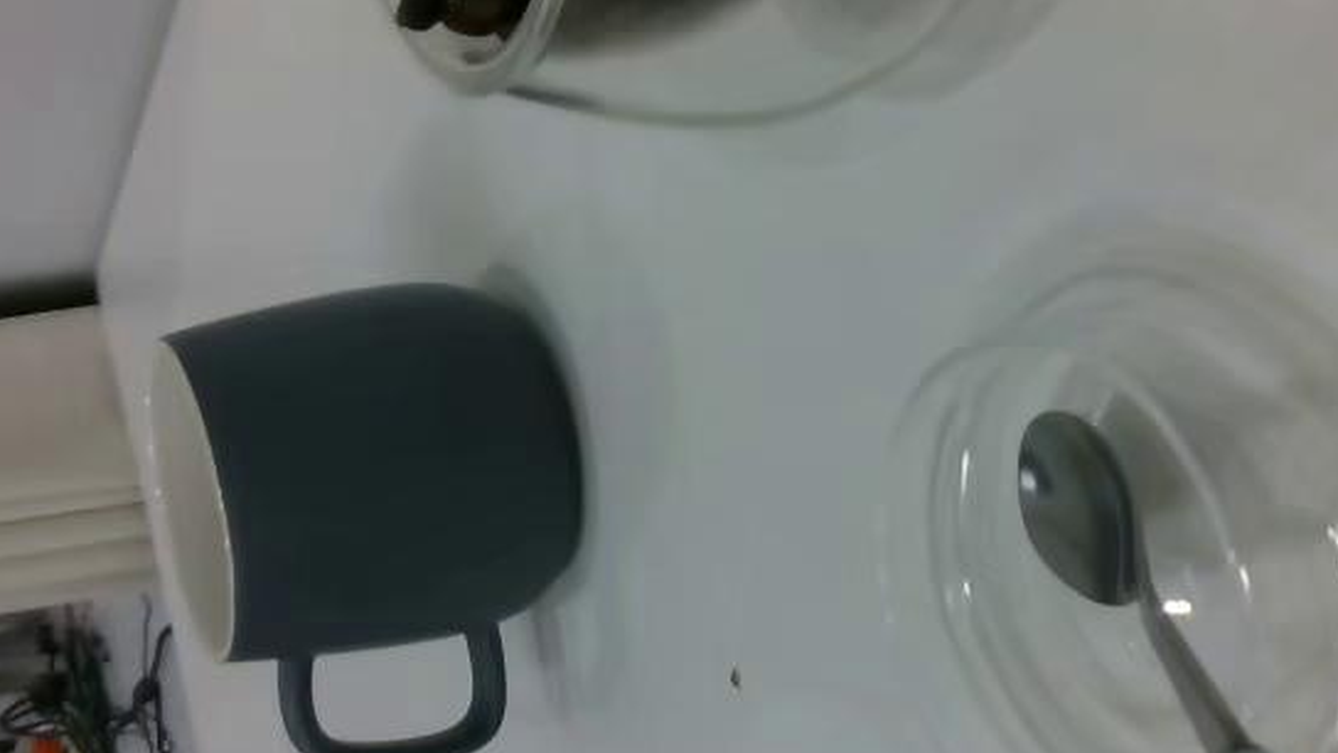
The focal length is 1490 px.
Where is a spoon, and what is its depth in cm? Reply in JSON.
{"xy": [1076, 500], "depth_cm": 21.1}
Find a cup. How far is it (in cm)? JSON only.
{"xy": [365, 451], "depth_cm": 34.7}
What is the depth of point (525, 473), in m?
0.368
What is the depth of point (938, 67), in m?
0.243
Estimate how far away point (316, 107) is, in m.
0.514
